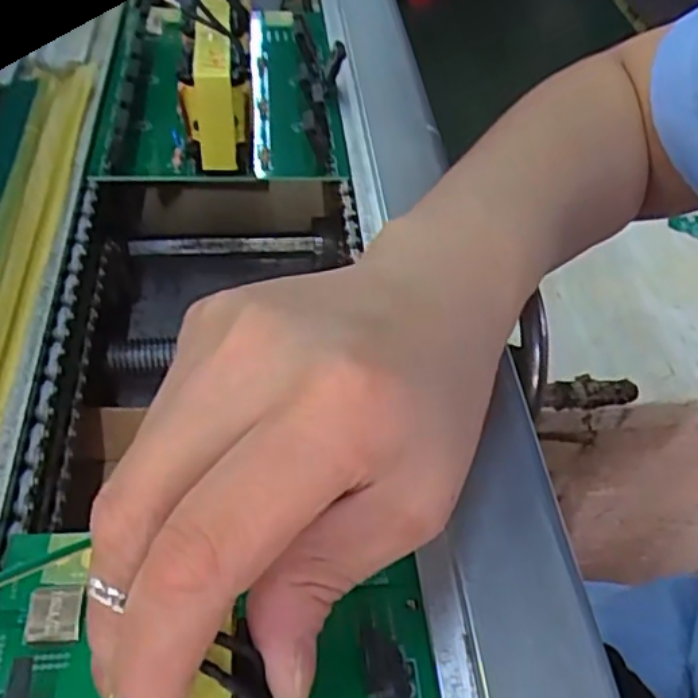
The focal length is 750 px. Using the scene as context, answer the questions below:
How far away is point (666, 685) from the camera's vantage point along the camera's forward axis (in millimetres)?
333

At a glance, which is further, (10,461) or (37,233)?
(37,233)

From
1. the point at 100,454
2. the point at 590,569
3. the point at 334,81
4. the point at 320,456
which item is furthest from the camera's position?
the point at 590,569

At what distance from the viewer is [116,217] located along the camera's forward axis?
0.437 meters

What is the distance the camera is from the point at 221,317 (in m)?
0.162

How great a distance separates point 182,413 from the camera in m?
0.154

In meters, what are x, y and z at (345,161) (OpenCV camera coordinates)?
(-0.002, -0.092, 0.365)

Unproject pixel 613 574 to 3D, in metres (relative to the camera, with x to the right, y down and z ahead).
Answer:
(0.296, 0.252, 0.835)

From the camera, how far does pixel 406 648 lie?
8.32 inches

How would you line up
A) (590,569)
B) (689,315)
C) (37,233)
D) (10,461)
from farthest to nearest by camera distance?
(590,569) → (689,315) → (37,233) → (10,461)

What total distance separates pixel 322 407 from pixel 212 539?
1.21 inches

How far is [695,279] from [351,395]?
2.091 feet

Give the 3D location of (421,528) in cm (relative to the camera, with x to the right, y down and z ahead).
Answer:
(1.6, 4.1, 17.0)

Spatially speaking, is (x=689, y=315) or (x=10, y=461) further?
(x=689, y=315)

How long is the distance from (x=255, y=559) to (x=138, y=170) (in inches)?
10.50

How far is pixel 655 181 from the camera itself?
1.063 ft

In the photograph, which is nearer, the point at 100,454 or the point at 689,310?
the point at 100,454

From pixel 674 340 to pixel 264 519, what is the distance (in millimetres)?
595

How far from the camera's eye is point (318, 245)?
1.423ft

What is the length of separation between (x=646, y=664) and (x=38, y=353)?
295mm

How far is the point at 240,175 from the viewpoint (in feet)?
1.177

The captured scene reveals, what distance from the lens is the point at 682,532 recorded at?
2.601 feet
